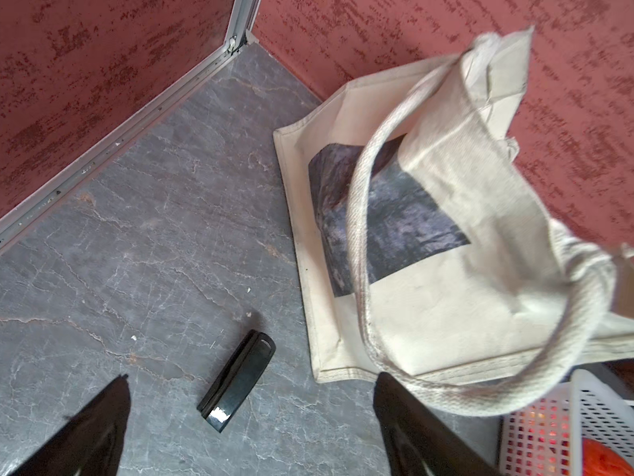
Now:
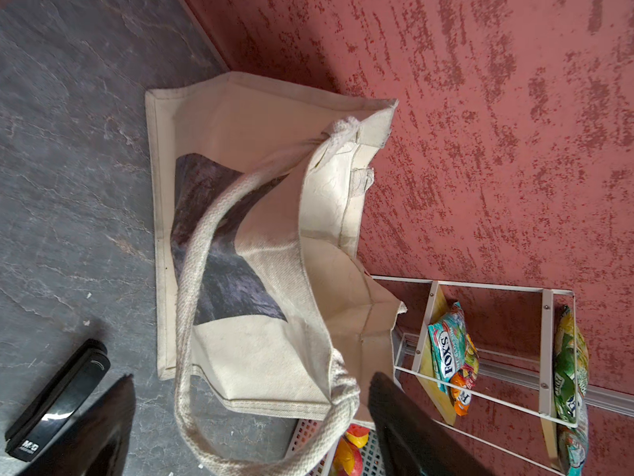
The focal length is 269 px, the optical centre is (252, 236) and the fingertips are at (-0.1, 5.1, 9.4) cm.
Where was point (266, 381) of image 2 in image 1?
[455, 341]
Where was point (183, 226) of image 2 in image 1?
[331, 196]
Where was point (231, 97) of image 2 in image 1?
[351, 98]
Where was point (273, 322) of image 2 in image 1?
[450, 259]
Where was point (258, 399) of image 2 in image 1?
[448, 367]
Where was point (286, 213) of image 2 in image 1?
[454, 96]
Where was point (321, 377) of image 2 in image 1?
[542, 261]
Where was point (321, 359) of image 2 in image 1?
[536, 237]
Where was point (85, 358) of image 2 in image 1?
[254, 339]
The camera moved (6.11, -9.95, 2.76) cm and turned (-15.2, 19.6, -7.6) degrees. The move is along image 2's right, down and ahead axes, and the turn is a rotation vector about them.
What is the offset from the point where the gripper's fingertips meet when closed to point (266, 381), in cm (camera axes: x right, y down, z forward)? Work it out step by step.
Match in image 1: (455, 341)
Lens distortion: small
Without the rotation = (455, 341) rotated by (15.2, -19.6, 7.6) degrees = (321, 270)
Parallax in y = 270 − 381 = -111 px
Pixels from centre = 270 − 236 = 34 px
Depth = (focal length × move down − pixels from centre × move ahead) ÷ parallax = (269 × (-9.95) − 34 × 2.76) ÷ (-111) = (-2676.55 − 93.84) ÷ (-111) = -2770.39 ÷ (-111) = 25.0 cm
Right of the camera ≈ 1.4 cm
Down from the camera ≈ 12.7 cm
From the fingertips = (right, down, depth) − fingertips = (1.4, 12.7, 25.0) − (-0.1, 5.1, 9.4) = (1.5, 7.6, 15.6) cm
Is that point where the fingertips would close? no
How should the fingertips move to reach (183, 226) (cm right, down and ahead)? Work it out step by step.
Match in image 1: (331, 196)
Lens distortion: small
Without the rotation = (331, 196) rotated by (15.2, -19.6, 7.6) degrees = (248, 127)
Parallax in y = 127 − 226 = -99 px
Pixels from centre = 127 − 236 = -109 px
Depth = (focal length × move down − pixels from centre × move ahead) ÷ parallax = (269 × (-9.95) − (-109) × 2.76) ÷ (-99) = (-2676.55 − (-300.84)) ÷ (-99) = -2375.71 ÷ (-99) = 24.0 cm
Right of the camera = (x − centre x) × depth ÷ focal length = (183 − 252) × 24.0 ÷ 269 = -6.2 cm
Down from the camera = (y − centre y) × depth ÷ focal length = (226 − 236) × 24.0 ÷ 269 = -0.9 cm
From the fingertips = (right, down, depth) − fingertips = (-6.2, -0.9, 24.0) − (-0.1, 5.1, 9.4) = (-6.1, -6.0, 14.6) cm
Is that point where the fingertips would close? no
